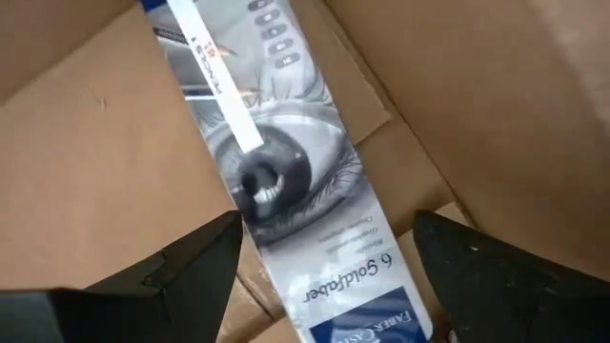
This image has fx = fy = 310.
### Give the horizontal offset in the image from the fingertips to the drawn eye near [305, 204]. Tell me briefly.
Close to 1.0 cm to the left.

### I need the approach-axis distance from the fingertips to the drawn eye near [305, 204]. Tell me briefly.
Roughly 1.2 cm ahead of the tips.

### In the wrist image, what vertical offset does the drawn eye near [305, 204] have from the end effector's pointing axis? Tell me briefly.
You need 0.2 cm up.

